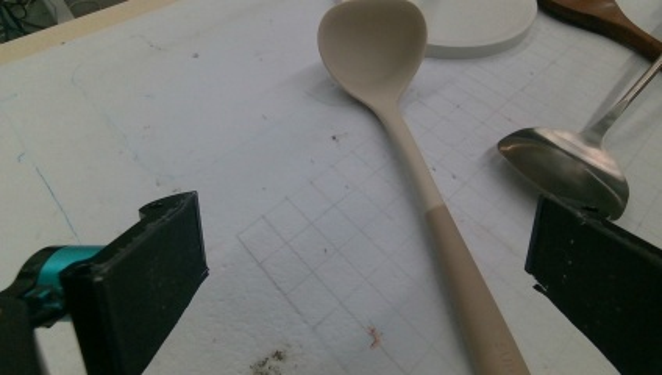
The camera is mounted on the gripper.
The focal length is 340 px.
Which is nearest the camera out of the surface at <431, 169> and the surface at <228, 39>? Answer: the surface at <431, 169>
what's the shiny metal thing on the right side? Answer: It's a steel ladle or large spoon with a thin handle.
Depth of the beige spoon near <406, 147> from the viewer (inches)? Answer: 9.3 inches
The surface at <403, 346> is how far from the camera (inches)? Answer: 6.9 inches
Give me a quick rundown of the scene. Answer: A few kitchen utensils lie on a white work surface with a hand-drawn pencil grid and some dark smudges. A long two-tone utensil runs down the middle, with a metal one and part of a brown one to the right, and a round white object sits at the top. Two black gripper jaws stick in from the left and right edges.
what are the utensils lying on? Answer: a white surface with grid lines
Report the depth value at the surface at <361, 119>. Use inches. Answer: 10.3 inches
